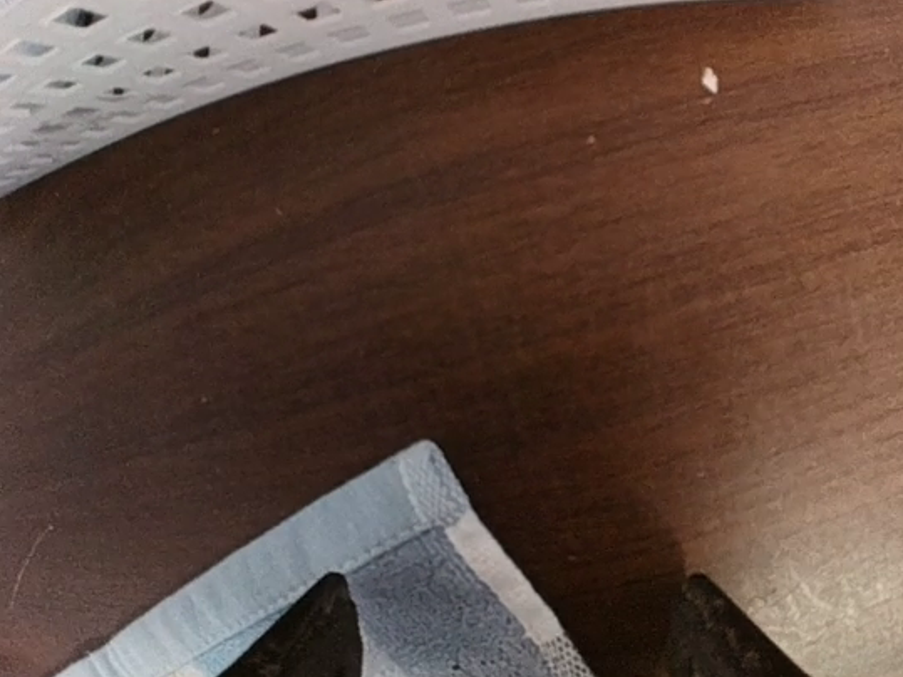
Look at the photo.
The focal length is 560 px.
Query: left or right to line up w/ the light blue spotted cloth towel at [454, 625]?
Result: left
